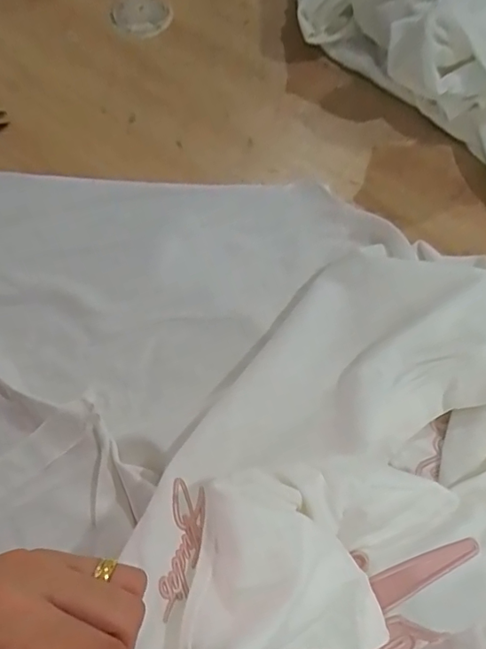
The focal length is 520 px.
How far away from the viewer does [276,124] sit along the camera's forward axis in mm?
575

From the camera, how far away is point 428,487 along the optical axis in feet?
1.159

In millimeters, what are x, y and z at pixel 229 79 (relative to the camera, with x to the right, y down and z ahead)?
(-16, -222, 593)

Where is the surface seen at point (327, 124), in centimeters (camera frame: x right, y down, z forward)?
(8.0, -17.5, 57.5)

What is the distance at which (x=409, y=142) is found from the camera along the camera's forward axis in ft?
1.864

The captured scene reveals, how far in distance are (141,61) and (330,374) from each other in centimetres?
39.8

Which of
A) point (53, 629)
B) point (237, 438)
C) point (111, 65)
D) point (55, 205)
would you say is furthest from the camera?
point (111, 65)

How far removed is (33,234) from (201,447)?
0.904 feet

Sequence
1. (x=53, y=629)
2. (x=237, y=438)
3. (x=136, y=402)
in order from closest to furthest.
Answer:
(x=53, y=629)
(x=237, y=438)
(x=136, y=402)

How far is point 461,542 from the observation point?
32.7cm

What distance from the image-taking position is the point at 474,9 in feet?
1.651

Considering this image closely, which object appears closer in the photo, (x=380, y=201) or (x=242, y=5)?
(x=380, y=201)

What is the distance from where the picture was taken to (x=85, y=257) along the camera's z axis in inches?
19.46

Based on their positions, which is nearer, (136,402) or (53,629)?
(53,629)

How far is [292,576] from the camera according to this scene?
245mm

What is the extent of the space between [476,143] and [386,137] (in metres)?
0.082

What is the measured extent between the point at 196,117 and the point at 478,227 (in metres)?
0.287

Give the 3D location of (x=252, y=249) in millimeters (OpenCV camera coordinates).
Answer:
(7, -53, 493)

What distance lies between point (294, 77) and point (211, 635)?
53.6 centimetres

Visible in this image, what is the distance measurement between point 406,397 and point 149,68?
42.9 centimetres

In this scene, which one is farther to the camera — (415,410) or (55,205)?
(55,205)

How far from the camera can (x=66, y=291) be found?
47.6cm

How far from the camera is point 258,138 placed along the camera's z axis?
1.876 ft
